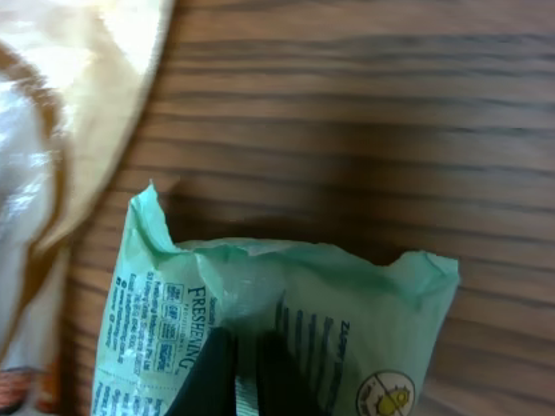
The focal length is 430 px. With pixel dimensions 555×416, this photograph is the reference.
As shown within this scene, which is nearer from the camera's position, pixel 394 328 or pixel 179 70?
pixel 394 328

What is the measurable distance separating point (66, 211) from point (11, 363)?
4.1 cm

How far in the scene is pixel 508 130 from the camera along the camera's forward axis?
10.1cm

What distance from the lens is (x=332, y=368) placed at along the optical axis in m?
0.089

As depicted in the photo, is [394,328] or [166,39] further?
[166,39]

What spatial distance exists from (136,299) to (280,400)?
0.169ft

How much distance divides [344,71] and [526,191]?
51 mm

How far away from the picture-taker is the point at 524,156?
0.329 ft

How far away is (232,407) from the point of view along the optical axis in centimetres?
6.4

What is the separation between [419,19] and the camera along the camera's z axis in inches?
4.06

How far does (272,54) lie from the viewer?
0.367 ft

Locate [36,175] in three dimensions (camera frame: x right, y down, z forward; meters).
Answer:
(-0.059, -0.008, 0.103)

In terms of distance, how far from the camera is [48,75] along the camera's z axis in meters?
0.103

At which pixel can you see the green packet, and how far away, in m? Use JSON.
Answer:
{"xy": [374, 331], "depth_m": 0.089}

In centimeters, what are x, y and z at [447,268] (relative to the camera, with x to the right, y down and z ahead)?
(4.0, 1.4, 10.3)

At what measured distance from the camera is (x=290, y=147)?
0.113 m

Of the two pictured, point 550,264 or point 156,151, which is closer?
point 550,264

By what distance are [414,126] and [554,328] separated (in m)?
0.057
